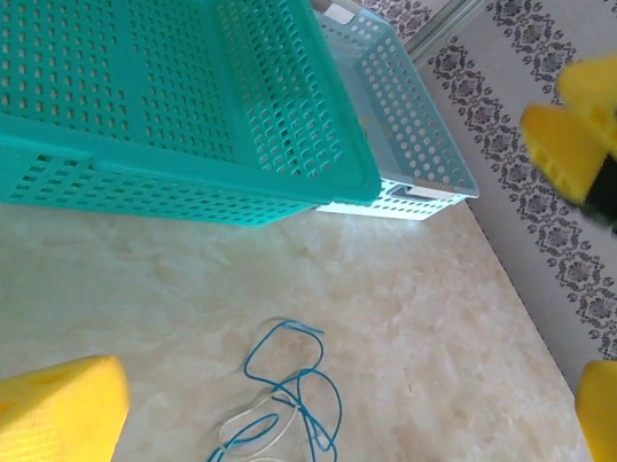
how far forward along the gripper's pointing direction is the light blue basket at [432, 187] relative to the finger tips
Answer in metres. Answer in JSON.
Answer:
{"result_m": 0.343}
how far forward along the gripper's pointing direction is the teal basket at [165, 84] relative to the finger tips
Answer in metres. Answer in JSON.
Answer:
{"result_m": 0.322}
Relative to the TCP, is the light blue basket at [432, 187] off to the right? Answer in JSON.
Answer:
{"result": true}
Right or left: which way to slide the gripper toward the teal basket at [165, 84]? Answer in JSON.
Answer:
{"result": "left"}
